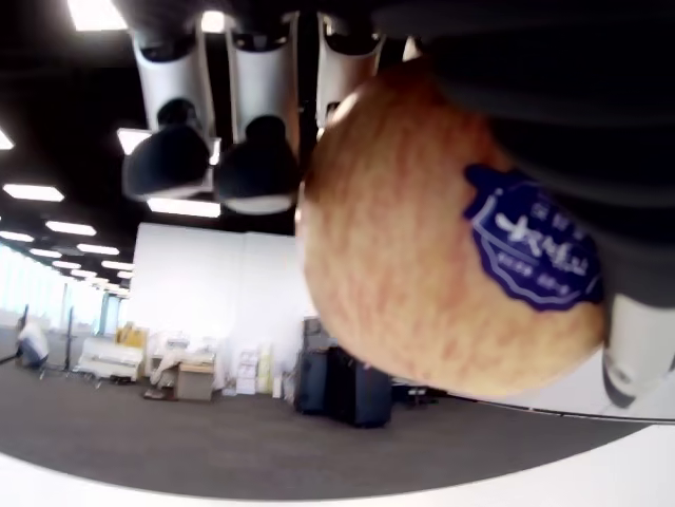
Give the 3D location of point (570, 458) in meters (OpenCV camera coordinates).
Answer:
(0.412, 0.358, 0.612)

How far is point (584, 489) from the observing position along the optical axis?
448 millimetres

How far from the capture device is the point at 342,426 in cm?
434.7

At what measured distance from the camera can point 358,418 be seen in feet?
13.950

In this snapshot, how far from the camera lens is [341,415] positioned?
456.8cm

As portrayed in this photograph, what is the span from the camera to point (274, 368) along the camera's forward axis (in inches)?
231.16

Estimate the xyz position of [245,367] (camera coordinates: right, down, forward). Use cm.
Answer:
(-122.2, 152.8, 580.7)

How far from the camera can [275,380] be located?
5822mm

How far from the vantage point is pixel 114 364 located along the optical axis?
5606mm

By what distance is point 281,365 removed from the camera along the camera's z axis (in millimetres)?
5900

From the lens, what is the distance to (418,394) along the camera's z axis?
5.596 meters
